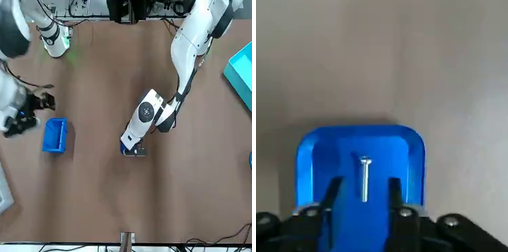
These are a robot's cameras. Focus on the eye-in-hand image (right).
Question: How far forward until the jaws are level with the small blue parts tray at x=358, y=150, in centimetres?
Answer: approx. 2.2 centimetres

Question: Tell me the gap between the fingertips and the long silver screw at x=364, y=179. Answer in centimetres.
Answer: approx. 2.1 centimetres

